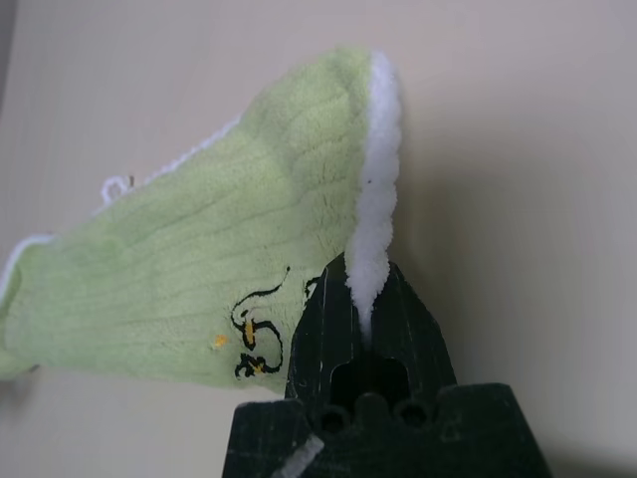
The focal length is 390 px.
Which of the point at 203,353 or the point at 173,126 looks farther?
the point at 173,126

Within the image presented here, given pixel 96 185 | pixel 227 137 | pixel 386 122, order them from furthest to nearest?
pixel 96 185
pixel 227 137
pixel 386 122

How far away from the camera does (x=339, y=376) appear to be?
82mm

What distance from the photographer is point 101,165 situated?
0.939 feet

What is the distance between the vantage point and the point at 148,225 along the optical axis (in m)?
0.20

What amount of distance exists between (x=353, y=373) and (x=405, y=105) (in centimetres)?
9.3

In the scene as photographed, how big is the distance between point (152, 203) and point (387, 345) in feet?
0.50

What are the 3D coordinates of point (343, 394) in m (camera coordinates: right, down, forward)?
(0.007, 0.033, 0.083)

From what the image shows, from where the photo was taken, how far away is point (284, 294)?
14.6 centimetres

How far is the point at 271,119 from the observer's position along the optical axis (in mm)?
158

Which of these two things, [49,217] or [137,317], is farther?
[49,217]

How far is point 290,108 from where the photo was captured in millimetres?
150

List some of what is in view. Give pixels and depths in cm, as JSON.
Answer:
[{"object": "white edging", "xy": [377, 225], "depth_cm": 11.1}]

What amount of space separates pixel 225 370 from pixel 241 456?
0.339ft

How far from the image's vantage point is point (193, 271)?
177 mm

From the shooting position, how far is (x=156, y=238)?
197mm

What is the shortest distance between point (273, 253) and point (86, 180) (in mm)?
222

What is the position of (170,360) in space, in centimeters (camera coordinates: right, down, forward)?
(-6.5, 5.6, 17.9)
